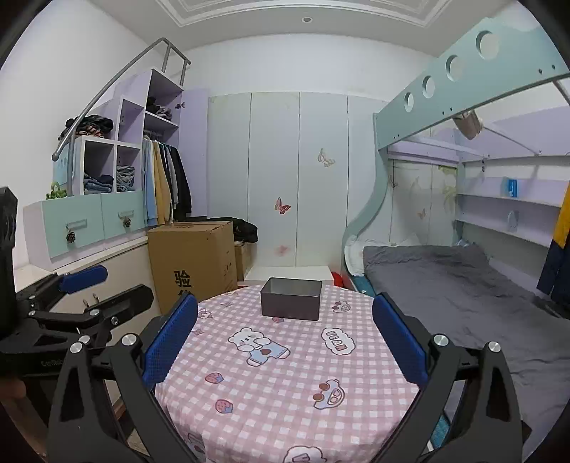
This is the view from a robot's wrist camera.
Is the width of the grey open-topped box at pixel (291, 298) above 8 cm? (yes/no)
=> Yes
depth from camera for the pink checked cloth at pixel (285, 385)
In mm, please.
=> The depth is 294 mm.
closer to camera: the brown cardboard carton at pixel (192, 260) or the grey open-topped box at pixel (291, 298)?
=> The grey open-topped box is nearer the lens.
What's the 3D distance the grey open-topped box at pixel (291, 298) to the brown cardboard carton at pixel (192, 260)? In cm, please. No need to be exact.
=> ~76 cm
